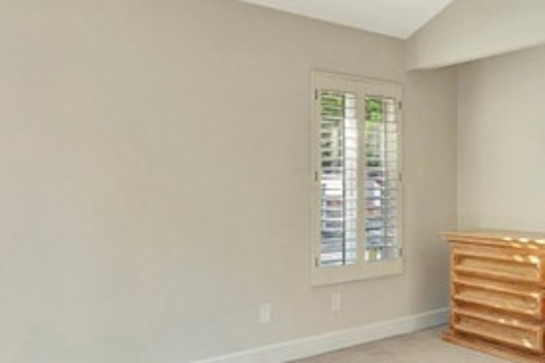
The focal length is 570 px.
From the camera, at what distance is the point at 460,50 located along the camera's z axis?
4.06m

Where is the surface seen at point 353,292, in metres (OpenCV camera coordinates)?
(0.59, 0.81, 4.18)

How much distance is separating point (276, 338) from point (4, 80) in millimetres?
2280

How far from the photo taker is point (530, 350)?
378 centimetres

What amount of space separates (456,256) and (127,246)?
2.45 meters

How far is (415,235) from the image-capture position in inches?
180

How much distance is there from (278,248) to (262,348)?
648 millimetres

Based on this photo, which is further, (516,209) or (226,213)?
(516,209)

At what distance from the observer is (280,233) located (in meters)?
3.78

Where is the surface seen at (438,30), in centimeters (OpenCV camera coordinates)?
(122, -111, 422)

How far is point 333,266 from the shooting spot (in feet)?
13.2

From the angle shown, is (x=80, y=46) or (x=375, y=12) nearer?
(x=80, y=46)

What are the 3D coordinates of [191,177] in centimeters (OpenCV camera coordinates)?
(-49, -2, 337)

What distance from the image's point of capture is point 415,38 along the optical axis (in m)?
4.45

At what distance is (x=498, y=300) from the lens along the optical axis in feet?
13.0

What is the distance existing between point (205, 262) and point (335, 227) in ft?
3.52

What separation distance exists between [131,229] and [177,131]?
624 millimetres

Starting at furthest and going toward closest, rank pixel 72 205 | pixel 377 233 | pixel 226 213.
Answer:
1. pixel 377 233
2. pixel 226 213
3. pixel 72 205

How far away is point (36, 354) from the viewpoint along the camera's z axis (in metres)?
2.82

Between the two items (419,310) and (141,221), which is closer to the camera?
(141,221)

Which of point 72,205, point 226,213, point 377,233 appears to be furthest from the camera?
point 377,233

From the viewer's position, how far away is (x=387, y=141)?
14.3 feet

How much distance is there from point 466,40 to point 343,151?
3.74 feet
